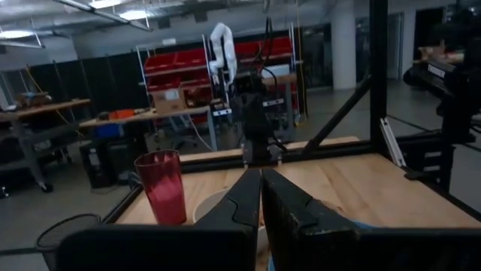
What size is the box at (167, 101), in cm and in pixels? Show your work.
Real size ≈ 35.1 cm
Endpoints: (154, 104), (184, 98)
Size in pixels = √((184 − 154)² + (104 − 98)²) = 31 px
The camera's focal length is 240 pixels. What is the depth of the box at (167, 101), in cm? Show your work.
Distance from the camera = focal length × real size / size in pixels = 240 × 35.1 / 31 = 271.7 cm
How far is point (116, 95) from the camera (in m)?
4.34
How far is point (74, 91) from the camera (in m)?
4.29
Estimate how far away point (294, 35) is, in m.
4.53
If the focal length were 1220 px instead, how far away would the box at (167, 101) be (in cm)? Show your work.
Distance from the camera = focal length × real size / size in pixels = 1220 × 35.1 / 31 = 1381.4 cm
